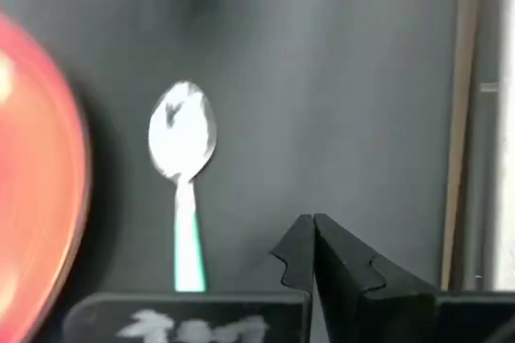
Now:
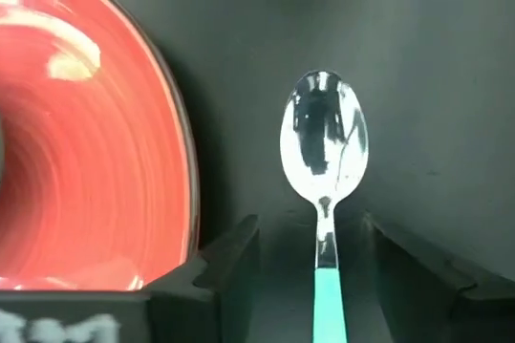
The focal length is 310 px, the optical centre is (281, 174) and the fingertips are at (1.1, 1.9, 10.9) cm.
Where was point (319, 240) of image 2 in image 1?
[177, 205]
